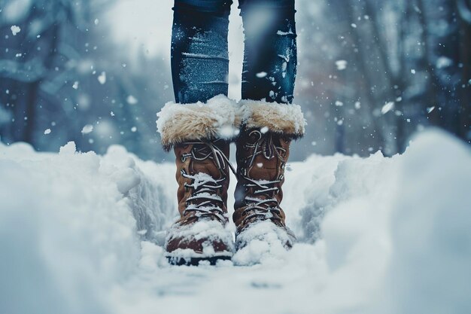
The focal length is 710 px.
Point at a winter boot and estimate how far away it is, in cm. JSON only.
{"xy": [199, 179], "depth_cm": 128.3}
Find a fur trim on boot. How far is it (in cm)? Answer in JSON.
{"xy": [199, 121], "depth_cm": 127.1}
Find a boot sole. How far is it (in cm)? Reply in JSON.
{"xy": [195, 260], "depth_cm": 118.2}
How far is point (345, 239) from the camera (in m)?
0.916
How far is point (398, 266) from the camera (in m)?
0.849
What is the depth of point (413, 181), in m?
0.882
